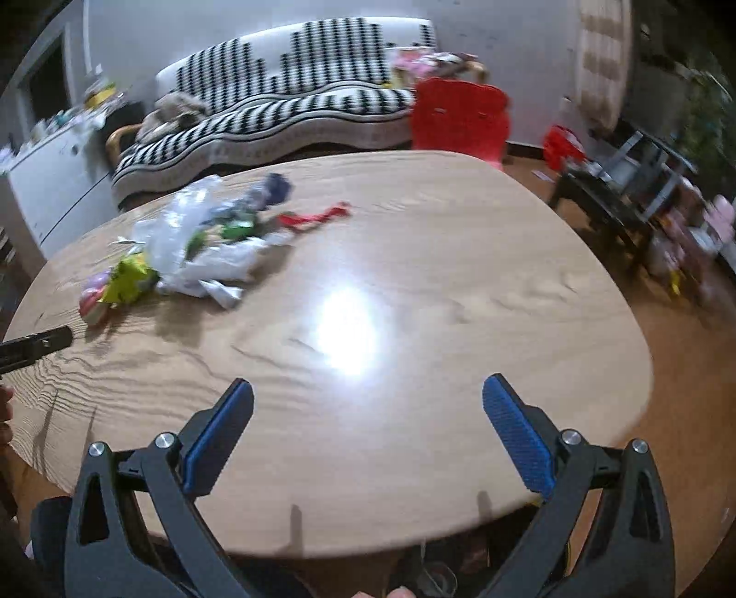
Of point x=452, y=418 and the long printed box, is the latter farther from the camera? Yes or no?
no long printed box in view

